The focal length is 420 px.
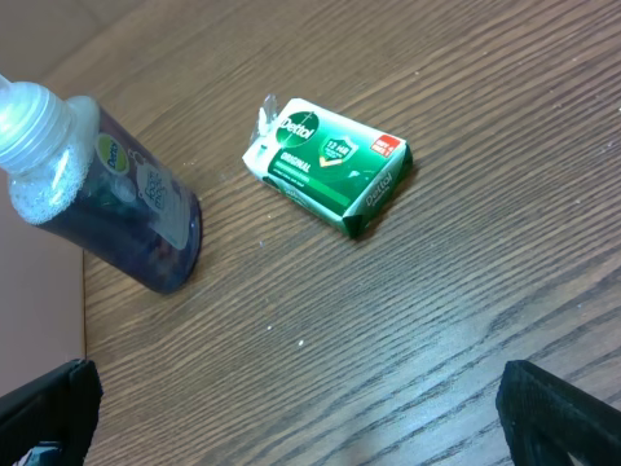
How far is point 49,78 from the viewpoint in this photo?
521 mm

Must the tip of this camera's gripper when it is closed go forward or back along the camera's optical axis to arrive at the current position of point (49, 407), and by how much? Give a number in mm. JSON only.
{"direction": "back", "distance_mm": 18}

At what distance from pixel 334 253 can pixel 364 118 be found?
0.314ft

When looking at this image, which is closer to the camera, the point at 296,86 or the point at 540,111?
the point at 540,111

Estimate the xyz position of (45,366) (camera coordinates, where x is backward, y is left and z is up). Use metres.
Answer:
(-0.231, 0.151, -0.076)

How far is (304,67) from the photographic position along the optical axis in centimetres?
31.9

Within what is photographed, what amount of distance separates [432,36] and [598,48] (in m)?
0.10

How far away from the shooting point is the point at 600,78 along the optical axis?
21.8 centimetres

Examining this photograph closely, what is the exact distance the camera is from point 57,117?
19.1cm

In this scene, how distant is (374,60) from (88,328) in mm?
268

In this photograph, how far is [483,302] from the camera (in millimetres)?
188

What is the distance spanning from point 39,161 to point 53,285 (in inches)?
4.62

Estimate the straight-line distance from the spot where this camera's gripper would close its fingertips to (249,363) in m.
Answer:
0.13

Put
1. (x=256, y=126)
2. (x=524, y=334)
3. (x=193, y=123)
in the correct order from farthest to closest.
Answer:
(x=193, y=123), (x=256, y=126), (x=524, y=334)

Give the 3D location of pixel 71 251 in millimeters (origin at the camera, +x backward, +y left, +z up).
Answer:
(-308, 180, -14)

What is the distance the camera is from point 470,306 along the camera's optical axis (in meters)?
0.19

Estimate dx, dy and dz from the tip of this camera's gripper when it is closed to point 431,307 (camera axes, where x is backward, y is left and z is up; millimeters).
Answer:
(-101, -60, 0)

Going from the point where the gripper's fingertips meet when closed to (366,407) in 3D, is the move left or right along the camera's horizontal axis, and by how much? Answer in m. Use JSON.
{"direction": "right", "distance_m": 0.029}

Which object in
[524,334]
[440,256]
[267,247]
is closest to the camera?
[524,334]

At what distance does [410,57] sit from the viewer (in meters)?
0.28

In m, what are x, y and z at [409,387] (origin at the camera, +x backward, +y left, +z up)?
(-0.183, -0.043, -0.067)

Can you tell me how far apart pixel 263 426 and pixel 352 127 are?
160 millimetres

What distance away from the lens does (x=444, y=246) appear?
0.21 meters

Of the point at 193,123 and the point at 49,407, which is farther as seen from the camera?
the point at 193,123

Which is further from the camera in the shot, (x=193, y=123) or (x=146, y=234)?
(x=193, y=123)

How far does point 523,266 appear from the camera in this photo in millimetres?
189

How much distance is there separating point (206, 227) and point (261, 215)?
1.66 inches
